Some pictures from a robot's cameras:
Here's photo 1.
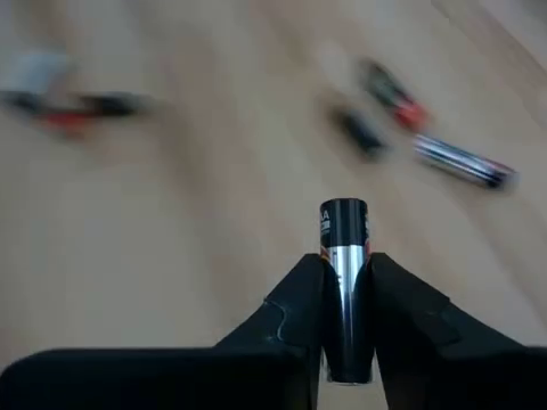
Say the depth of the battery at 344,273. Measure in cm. roughly 8.9cm
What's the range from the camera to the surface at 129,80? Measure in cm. roughly 25.8cm
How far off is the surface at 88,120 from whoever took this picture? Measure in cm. roughly 25.4cm
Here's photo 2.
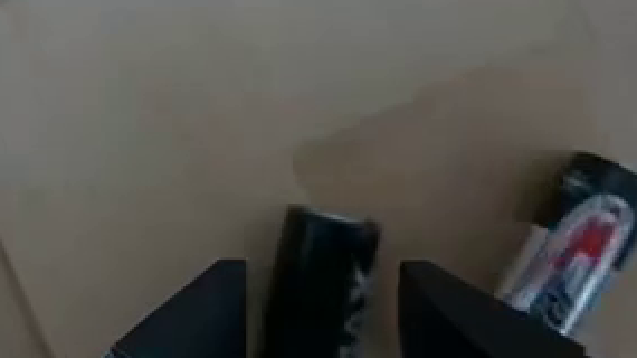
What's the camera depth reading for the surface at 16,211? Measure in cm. roughly 10.7cm
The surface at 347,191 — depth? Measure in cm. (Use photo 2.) roughly 11.3cm
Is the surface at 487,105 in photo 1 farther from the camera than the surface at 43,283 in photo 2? yes
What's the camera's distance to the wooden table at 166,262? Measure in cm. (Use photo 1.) roughly 21.2cm
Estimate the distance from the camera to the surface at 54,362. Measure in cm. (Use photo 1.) roughly 3.8cm
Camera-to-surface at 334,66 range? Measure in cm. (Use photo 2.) roughly 11.1cm
